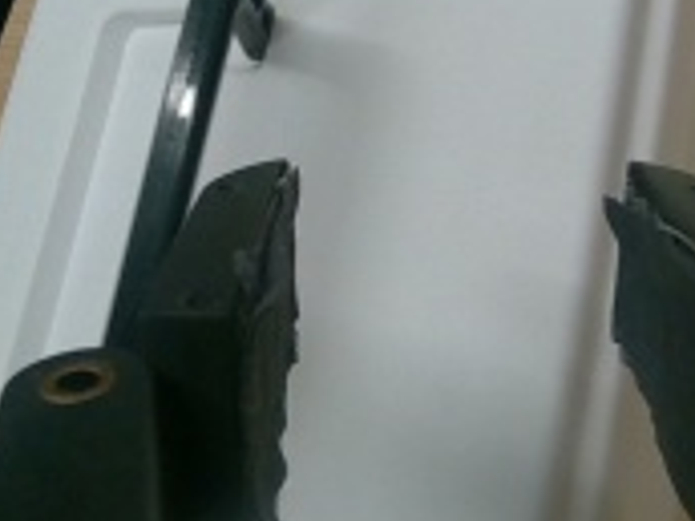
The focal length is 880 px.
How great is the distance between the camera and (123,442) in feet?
0.21

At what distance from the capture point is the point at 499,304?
0.17 m

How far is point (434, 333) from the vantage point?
175 mm

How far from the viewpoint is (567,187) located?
164 mm

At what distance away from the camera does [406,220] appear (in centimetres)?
18.3

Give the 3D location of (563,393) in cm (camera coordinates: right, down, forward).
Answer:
(3.9, 2.4, 15.9)

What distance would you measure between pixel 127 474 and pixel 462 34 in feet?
0.46

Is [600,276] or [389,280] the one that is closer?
[600,276]

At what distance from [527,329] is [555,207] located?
0.077 feet

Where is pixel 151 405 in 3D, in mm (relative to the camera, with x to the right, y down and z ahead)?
(-15, 11, 69)

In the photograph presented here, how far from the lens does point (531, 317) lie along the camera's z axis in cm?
16.4

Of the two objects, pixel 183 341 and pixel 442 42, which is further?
pixel 442 42

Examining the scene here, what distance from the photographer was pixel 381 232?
0.609 ft

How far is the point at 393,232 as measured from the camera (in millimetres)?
184

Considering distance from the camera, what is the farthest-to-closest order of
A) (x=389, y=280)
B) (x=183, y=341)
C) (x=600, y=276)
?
(x=389, y=280) → (x=600, y=276) → (x=183, y=341)

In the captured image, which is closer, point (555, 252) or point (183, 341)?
point (183, 341)

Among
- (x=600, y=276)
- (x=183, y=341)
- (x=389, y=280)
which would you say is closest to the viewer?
(x=183, y=341)

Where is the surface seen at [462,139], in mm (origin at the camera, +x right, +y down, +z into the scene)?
(24, -25, 178)

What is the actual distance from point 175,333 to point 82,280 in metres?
0.18

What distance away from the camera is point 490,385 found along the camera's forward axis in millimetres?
166

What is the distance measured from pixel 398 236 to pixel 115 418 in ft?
0.39

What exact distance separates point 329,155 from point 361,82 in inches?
0.70

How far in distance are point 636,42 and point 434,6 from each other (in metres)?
0.05
